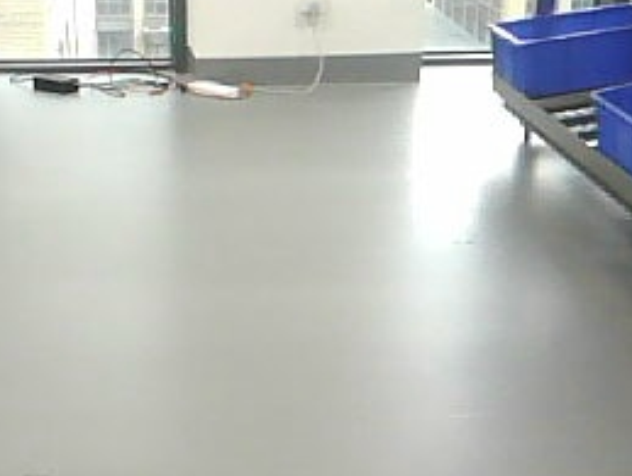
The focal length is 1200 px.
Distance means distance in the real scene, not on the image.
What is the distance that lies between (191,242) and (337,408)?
0.92m

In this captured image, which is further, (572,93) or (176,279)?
(572,93)

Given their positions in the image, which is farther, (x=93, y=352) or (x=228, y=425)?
(x=93, y=352)

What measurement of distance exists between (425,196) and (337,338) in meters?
0.97

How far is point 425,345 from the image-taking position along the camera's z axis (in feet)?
8.11

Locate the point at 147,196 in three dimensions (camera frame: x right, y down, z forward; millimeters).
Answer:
(-463, -118, 3340)

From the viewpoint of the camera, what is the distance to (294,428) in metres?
2.13

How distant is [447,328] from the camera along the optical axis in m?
2.56

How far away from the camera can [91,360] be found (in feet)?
7.72

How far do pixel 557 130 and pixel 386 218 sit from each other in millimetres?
535

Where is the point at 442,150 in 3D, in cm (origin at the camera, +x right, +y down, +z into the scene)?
(38.1, -26.6, 380.5)

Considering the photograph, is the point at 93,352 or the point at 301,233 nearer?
the point at 93,352

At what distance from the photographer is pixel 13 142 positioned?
3850 mm

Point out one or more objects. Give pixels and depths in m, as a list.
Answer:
- smooth grey floor (201, 264): 2.855 m

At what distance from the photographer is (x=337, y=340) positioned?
2.48 meters

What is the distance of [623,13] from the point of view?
3.83m

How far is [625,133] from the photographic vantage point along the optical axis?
289.1 cm

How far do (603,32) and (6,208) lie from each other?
175.9cm
